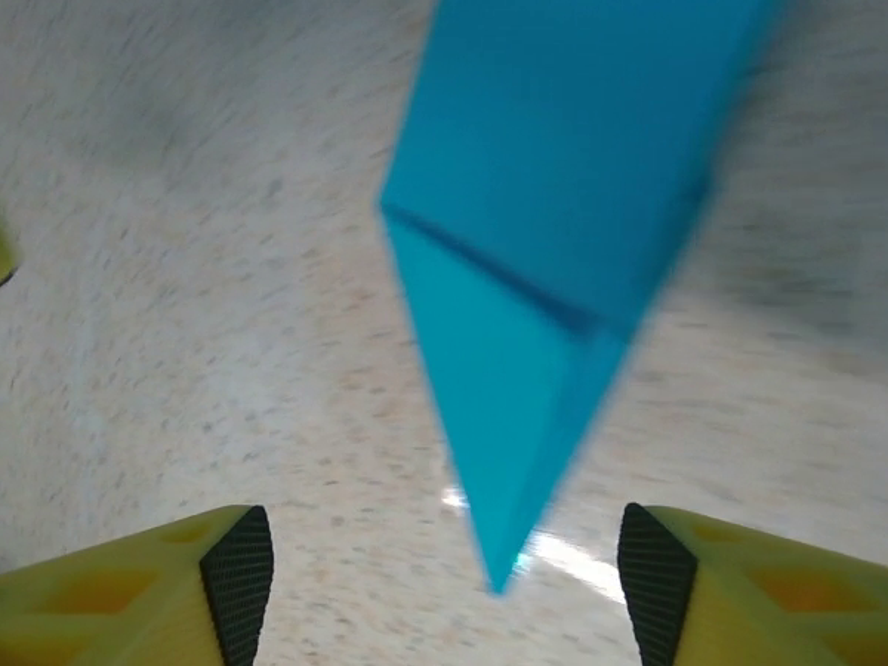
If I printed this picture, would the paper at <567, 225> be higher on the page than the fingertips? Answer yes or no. Yes
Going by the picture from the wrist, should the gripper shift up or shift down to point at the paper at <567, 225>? Up
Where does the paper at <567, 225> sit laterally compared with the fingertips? 0.033 m right
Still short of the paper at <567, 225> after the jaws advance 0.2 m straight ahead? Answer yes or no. No
